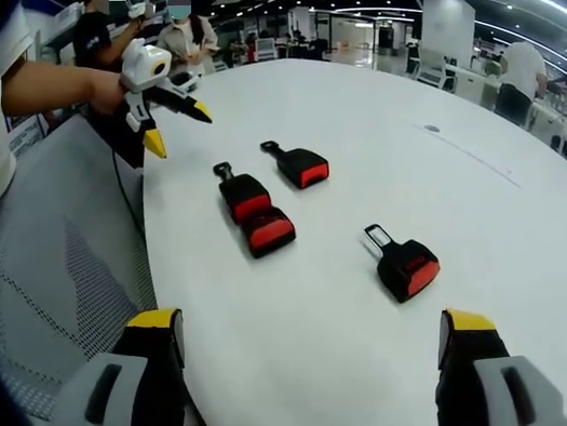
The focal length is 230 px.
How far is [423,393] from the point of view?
0.390ft

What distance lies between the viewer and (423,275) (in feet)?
0.59

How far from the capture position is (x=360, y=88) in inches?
30.56

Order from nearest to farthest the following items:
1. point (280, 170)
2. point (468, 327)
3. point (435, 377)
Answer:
1. point (468, 327)
2. point (435, 377)
3. point (280, 170)

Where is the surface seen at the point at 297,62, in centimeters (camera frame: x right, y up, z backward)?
(7.9, 107.4, -138.6)

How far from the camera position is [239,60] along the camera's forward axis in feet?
12.58

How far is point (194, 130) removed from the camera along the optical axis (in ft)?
1.85

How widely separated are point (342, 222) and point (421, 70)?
12.144ft

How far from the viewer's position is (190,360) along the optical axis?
0.16m

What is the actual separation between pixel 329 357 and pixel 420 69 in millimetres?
3866

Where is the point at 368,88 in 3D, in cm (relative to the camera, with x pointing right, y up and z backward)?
(33.0, 50.3, -77.8)

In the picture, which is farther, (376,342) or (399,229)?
(399,229)

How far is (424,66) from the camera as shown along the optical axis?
250.6cm

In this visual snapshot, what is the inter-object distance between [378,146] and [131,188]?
0.49 meters

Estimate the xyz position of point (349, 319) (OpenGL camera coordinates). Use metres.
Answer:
(0.058, -0.095, -0.184)

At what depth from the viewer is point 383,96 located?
0.69 m

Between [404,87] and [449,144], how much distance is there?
0.61 metres

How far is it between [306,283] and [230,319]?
8.1 cm

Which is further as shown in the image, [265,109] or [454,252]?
[265,109]

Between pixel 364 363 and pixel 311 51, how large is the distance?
5.10 meters

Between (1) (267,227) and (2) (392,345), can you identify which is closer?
(2) (392,345)

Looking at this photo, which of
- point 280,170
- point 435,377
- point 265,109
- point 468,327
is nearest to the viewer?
point 468,327

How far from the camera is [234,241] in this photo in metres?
0.27
